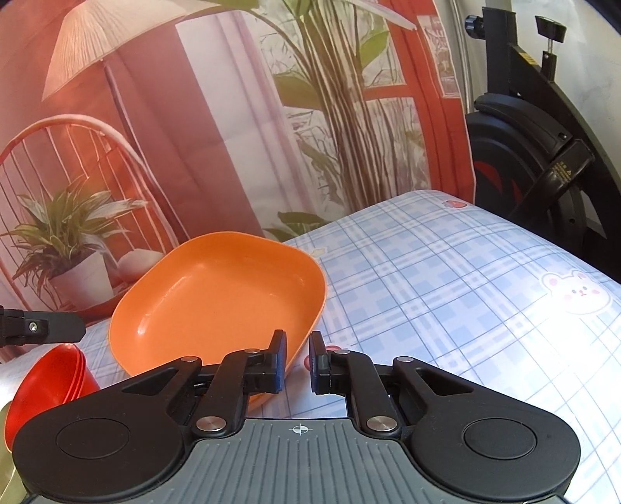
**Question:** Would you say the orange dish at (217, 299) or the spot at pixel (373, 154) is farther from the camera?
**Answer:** Looks like the spot at pixel (373, 154).

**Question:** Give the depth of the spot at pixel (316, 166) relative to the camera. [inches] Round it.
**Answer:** I'd say 16 in.

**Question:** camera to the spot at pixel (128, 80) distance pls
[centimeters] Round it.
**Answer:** Estimated at 28 cm.

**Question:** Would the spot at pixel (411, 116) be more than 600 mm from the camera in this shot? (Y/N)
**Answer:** N

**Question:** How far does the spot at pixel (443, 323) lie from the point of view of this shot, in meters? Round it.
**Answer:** The depth is 0.17 m.

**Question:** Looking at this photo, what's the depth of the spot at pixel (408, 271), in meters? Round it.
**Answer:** Its depth is about 0.22 m.

